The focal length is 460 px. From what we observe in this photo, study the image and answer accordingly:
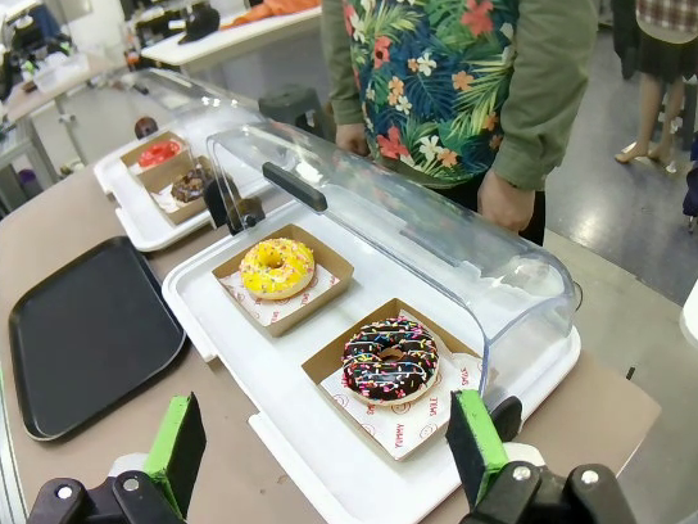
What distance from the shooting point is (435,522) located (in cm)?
34.2

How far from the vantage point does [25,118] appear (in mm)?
1905

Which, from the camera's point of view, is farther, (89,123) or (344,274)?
(89,123)

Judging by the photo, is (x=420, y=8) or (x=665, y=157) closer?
(x=420, y=8)

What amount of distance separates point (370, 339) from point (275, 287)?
0.493 feet

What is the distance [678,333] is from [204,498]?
155.3cm

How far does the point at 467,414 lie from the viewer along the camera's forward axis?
0.117 metres

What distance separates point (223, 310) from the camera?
0.568 metres

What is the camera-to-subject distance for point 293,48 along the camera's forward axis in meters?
4.116

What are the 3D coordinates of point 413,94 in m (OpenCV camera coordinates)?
(0.095, -0.245, 0.647)

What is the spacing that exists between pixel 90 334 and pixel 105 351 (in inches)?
2.14

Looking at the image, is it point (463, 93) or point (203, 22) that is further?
point (203, 22)

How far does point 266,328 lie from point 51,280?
45.1cm

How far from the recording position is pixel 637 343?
131.3 cm

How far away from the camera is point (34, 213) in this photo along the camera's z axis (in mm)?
895

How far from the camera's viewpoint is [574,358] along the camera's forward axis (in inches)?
16.23

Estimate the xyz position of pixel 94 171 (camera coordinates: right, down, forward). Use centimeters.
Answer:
(-61.1, -21.5, 98.7)
